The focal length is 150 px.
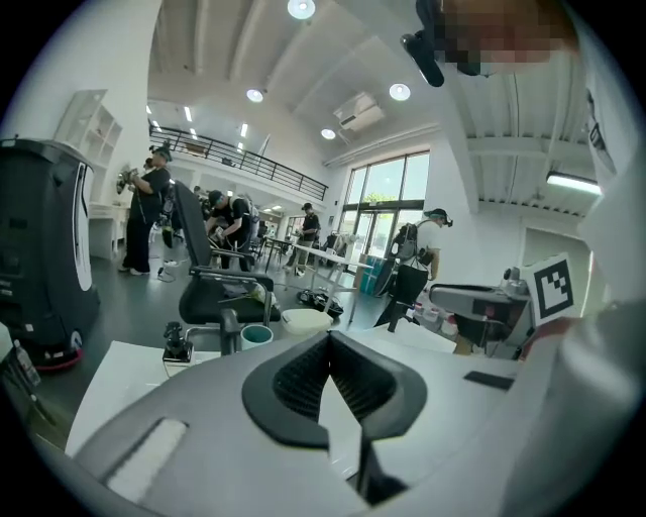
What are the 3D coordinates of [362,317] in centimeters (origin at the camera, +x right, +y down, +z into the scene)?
(54.5, 88.5, 208.2)

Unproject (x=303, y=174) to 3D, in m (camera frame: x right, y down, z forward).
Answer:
(-0.878, -3.318, 5.681)

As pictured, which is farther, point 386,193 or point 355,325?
point 386,193

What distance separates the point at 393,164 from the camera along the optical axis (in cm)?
437.6

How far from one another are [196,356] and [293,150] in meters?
6.554

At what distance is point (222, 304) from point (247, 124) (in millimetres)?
6220

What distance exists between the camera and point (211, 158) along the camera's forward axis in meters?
3.905

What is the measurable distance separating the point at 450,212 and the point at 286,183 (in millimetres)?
5356

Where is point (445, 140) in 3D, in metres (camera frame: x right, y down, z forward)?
(3.182, -3.060, 2.811)

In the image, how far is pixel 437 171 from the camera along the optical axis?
3.072 metres

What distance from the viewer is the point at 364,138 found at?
4548 millimetres

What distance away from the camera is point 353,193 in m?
5.623

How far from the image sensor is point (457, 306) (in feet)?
0.497

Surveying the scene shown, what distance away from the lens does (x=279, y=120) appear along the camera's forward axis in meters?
4.351

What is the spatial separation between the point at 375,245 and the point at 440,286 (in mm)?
4702

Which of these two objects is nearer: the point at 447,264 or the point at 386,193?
the point at 447,264

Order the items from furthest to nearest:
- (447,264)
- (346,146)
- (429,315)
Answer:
(346,146) → (447,264) → (429,315)

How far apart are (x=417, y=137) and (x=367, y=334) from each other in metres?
5.374

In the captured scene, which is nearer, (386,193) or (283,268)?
(283,268)

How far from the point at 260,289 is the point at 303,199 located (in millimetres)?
5600

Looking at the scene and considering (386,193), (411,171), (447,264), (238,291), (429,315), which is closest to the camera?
(238,291)

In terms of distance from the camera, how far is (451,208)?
2826 mm

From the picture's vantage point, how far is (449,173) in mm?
2833
